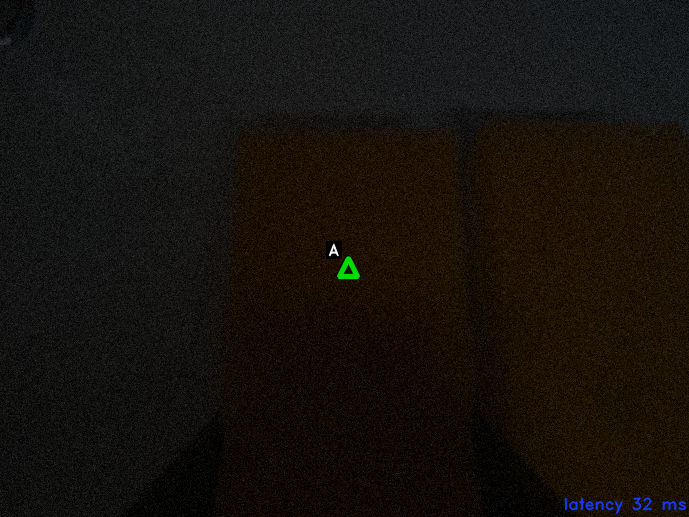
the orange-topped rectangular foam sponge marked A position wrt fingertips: Right by 0.001 m, up by 0.043 m, forward by 0.018 m.
